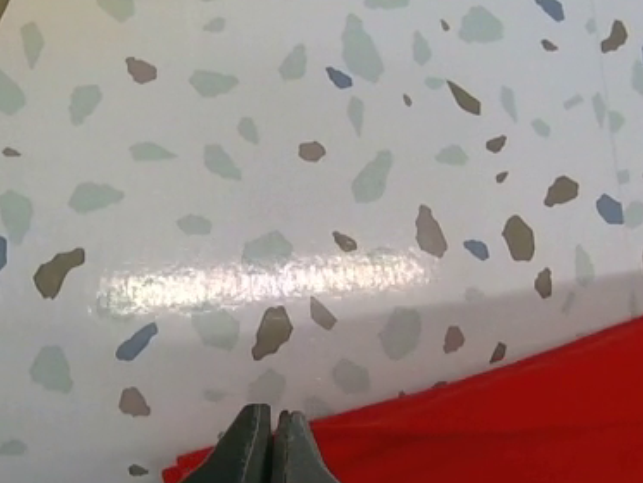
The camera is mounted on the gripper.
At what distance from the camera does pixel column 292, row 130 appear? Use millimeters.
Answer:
251 mm, roughly.
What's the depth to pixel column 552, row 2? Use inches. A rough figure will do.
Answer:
About 12 in from the camera.
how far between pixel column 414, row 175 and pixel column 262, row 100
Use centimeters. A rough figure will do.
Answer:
Looks like 6 cm.
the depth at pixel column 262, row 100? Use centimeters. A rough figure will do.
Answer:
It's roughly 25 cm from the lens.
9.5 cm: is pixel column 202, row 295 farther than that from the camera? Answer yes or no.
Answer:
yes
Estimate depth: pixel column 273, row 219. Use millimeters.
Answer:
242 mm.
